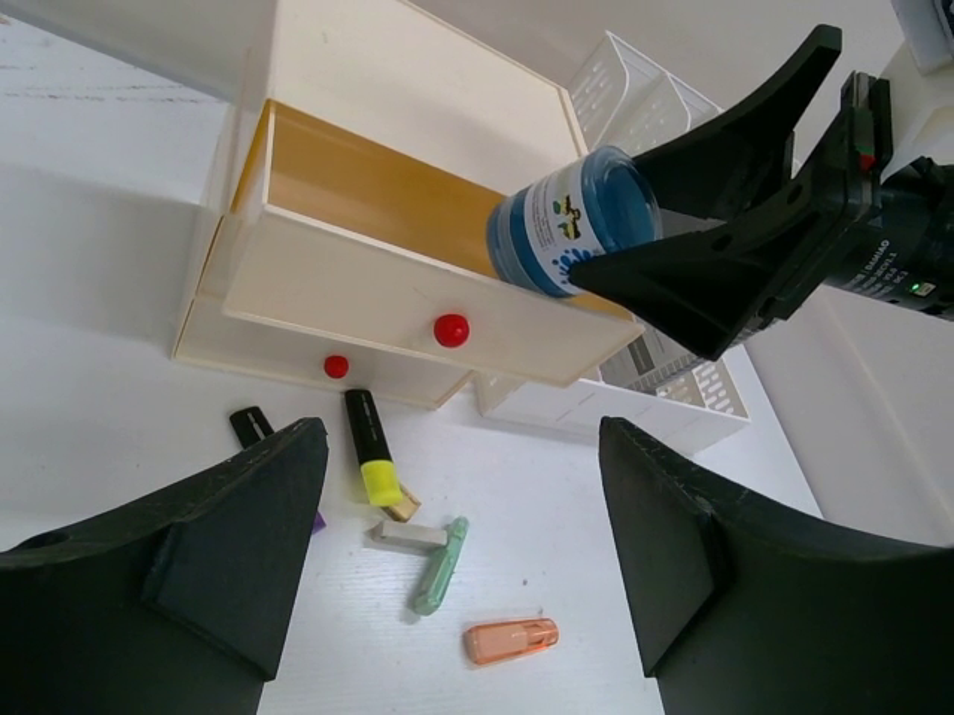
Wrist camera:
Q: In the direction the gripper is pointing, how far off is the jar at (574, 221)? Answer in cm.
A: 14.0
Q: Do we move right or left to line up with the drawer at (374, 186)?
A: left
Q: What lateral offset do the fingertips have to make up to be aligned with the jar at (574, 221)? Answer in cm.
A: 5.0 to the right
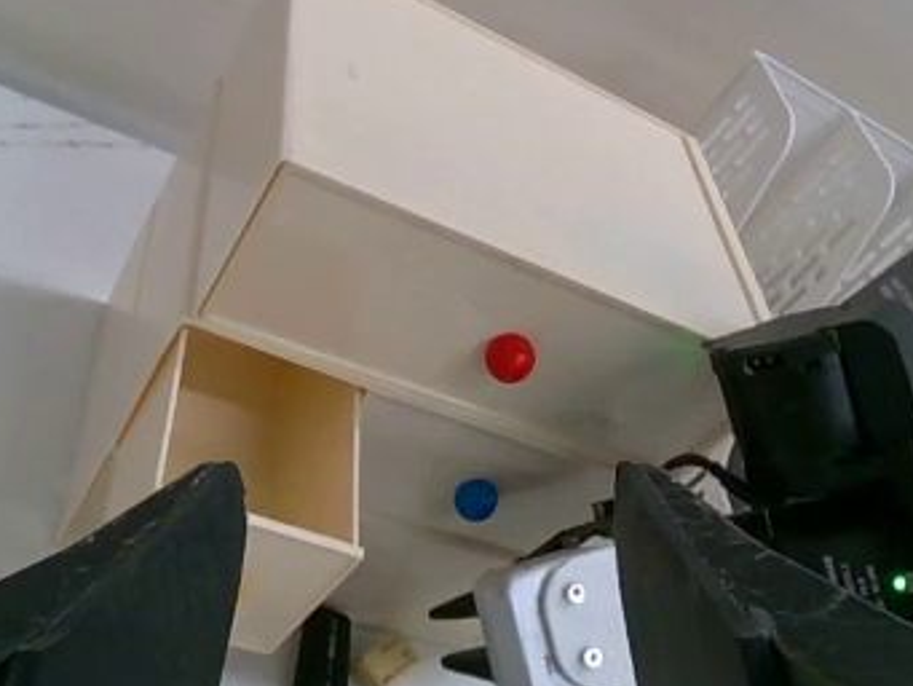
Q: In the direction the gripper is pointing, how far off is the cream drawer box at (456, 223)? Answer in cm.
A: 18.5
Q: What lateral offset do the fingertips have to make up to be aligned with the cream drawer box at (456, 223)? Answer in cm.
A: 0.4 to the right
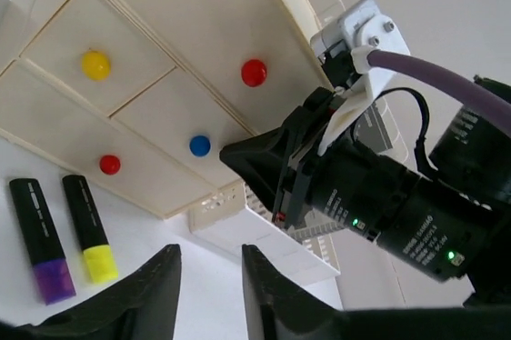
Q: In the direction the gripper is pointing, how far off is the yellow highlighter? Answer in cm.
A: 10.9
Q: What lateral offset do the fingertips have to make up to be aligned with the yellow highlighter? Answer in cm.
A: 11.3 to the left
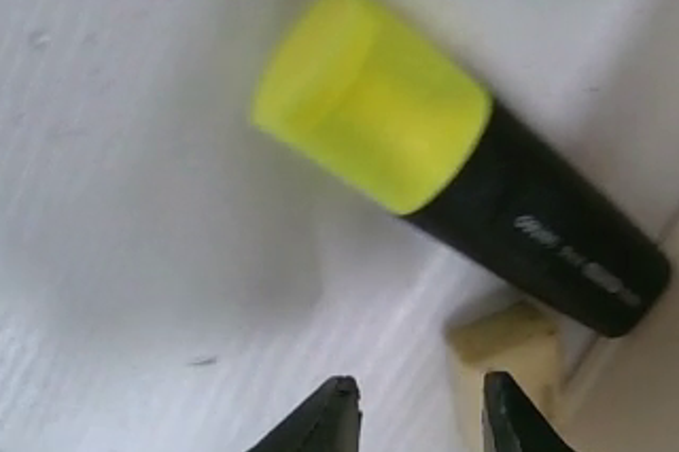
Q: In the direction the gripper is pointing, how far off is the yellow highlighter at (446, 162)? Answer in cm.
A: 2.5
Q: What lateral offset do the fingertips have to make up to be aligned with the yellow highlighter at (446, 162)? Answer in cm.
A: 0.5 to the right
